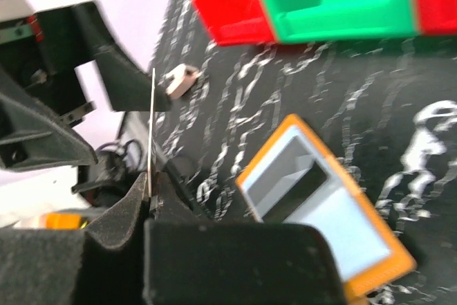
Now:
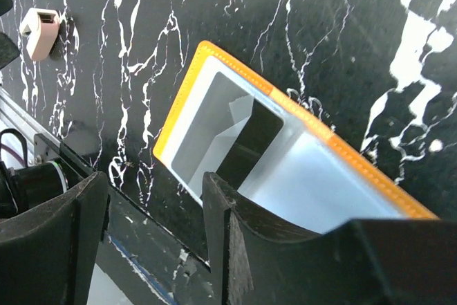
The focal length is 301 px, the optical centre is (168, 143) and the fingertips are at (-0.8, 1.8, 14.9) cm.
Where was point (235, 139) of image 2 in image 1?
[296, 181]
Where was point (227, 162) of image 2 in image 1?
[286, 196]
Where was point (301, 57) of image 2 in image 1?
[353, 138]
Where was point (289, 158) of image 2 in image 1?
[329, 201]
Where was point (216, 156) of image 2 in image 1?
[279, 191]
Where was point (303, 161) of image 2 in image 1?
[337, 205]
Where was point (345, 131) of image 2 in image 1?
[370, 193]
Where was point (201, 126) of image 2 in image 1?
[274, 169]
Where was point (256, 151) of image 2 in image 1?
[308, 191]
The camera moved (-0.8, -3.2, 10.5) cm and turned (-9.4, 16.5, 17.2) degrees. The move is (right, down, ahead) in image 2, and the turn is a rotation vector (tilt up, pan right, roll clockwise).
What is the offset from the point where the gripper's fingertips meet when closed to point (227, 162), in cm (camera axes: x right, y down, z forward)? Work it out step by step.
In image 1: (286, 196)
Lens distortion: small
With the camera's turn undone = (286, 196) rotated by (9.4, -16.5, -17.2) degrees = (197, 123)
Shift in y = 123 − 162 = -39 px
Pixels from centre = 123 − 143 = -20 px
Depth = (focal length × move down − pixels from centre × move ahead) / shift = (301 × (-3.2) − (-20) × 10.5) / (-39) = (-963.2 − (-210)) / (-39) = -753.2 / (-39) = 19.3 cm
Right of the camera = (x − centre x) × depth / focal length = (227 − 168) × 19.3 / 301 = 3.8 cm
Down from the camera = (y − centre y) × depth / focal length = (162 − 143) × 19.3 / 301 = 1.2 cm
From the fingertips = (right, down, depth) − fingertips = (3.8, 1.2, 19.3) − (-0.8, 1.8, 14.9) = (4.6, -0.6, 4.4) cm
Between the fingers? no
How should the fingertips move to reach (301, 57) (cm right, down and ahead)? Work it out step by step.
In image 1: (353, 138)
Lens distortion: small
With the camera's turn undone = (353, 138) rotated by (9.4, -16.5, -17.2) degrees = (238, 54)
Shift in x = 238 − 301 = -63 px
Pixels from centre = 238 − 168 = 70 px
Depth = (focal length × move right − pixels from centre × move ahead) / shift = (301 × (-0.8) − 70 × 10.5) / (-63) = (-240.8 − 735) / (-63) = -975.8 / (-63) = 15.5 cm
Right of the camera = (x − centre x) × depth / focal length = (301 − 168) × 15.5 / 301 = 6.8 cm
Down from the camera = (y − centre y) × depth / focal length = (57 − 143) × 15.5 / 301 = -4.4 cm
From the fingertips = (right, down, depth) − fingertips = (6.8, -4.4, 15.5) − (-0.8, 1.8, 14.9) = (7.6, -6.2, 0.6) cm
Between the fingers? no
